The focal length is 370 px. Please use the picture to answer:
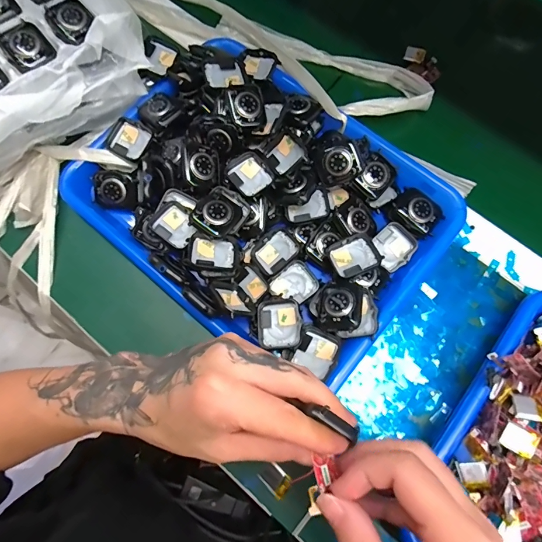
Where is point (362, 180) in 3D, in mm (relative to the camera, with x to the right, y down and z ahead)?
(88, -87, 358)

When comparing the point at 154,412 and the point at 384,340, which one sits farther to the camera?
the point at 384,340

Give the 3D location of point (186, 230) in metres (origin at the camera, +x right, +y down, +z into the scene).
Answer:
(-0.078, -0.038, 0.346)

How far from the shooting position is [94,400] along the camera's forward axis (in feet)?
0.777

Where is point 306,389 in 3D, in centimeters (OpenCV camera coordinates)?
(2.1, 6.9, 21.7)

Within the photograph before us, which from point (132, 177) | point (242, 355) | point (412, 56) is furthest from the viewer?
point (412, 56)

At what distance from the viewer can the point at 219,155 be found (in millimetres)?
365

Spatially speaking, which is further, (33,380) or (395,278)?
(395,278)

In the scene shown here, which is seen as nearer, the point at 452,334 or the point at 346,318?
the point at 346,318

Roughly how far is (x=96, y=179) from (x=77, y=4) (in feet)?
0.520

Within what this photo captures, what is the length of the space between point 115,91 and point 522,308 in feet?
1.410

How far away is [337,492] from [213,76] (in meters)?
0.368

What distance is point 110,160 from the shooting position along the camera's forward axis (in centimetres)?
37.2

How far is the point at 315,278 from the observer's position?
34.9 centimetres

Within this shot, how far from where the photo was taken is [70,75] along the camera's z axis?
340 mm

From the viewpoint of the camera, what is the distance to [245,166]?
0.362 m

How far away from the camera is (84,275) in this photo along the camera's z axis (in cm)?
40.5

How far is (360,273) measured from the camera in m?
0.331

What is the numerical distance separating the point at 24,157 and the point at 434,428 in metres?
0.471

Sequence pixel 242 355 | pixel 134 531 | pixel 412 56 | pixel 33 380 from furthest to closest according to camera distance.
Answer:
pixel 412 56
pixel 134 531
pixel 33 380
pixel 242 355

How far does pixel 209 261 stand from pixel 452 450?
0.814ft

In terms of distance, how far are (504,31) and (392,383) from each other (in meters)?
0.952

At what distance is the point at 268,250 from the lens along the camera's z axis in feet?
1.166
